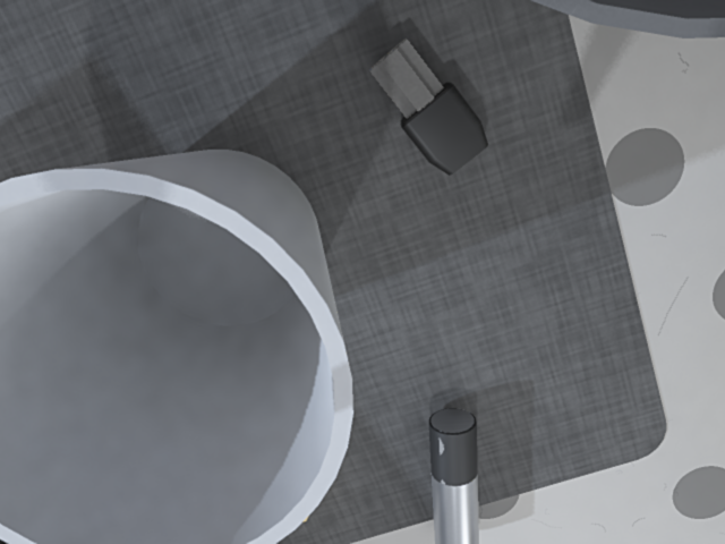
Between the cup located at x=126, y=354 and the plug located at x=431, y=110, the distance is 96 millimetres.
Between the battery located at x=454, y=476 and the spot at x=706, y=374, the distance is 83 millimetres.
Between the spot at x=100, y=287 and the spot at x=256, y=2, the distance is 80 millimetres.
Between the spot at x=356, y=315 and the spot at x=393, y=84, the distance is 67 millimetres.
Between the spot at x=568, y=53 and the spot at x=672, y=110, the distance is 32 millimetres.
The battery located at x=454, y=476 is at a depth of 192 millimetres.
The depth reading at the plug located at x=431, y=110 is 158 millimetres.
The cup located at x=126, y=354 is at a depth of 161 millimetres.
